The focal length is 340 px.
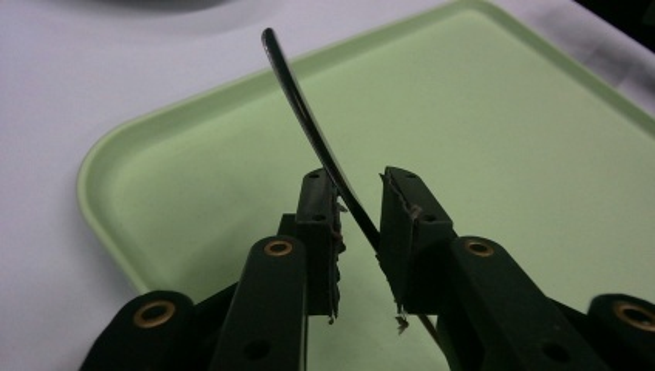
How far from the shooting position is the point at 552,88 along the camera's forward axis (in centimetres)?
29.3

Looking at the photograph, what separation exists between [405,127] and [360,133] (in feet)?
0.109

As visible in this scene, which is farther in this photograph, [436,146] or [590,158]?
[590,158]

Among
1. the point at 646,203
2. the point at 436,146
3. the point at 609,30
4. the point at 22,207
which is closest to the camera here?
the point at 22,207

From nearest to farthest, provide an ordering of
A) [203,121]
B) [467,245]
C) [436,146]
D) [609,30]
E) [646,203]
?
[467,245] → [203,121] → [436,146] → [646,203] → [609,30]

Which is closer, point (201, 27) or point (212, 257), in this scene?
point (212, 257)

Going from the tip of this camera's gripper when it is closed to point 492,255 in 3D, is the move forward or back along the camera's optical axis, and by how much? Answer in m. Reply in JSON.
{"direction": "back", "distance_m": 0.043}

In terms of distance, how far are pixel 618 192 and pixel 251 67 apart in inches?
10.54

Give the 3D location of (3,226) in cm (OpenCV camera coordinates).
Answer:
(-11.8, 1.5, 12.1)

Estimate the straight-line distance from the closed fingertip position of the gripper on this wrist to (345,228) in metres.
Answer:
0.043

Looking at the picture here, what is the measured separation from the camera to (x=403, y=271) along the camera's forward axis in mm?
81

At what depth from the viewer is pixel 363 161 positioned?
0.182 metres

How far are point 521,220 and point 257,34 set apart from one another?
0.201 m

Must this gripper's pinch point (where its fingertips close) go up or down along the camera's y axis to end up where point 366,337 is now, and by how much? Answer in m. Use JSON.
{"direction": "down", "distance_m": 0.053}

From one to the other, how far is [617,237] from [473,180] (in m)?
0.103

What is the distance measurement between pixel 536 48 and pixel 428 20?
11.9 cm

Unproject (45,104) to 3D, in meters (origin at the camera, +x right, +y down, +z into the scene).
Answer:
(-0.129, -0.037, 0.152)

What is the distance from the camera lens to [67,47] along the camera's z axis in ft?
0.567

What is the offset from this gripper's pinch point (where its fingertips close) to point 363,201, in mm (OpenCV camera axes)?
(8, 0, 54)

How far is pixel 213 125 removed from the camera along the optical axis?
0.166m

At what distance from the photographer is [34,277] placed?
115mm

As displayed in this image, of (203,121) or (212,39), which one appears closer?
(203,121)

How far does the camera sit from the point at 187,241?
0.132 m

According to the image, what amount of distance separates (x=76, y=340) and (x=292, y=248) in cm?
9.1

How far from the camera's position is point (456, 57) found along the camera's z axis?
27.4 cm

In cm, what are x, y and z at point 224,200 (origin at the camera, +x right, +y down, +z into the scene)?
(-4.5, 0.6, 14.6)

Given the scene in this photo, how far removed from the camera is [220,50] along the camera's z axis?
20.3 centimetres
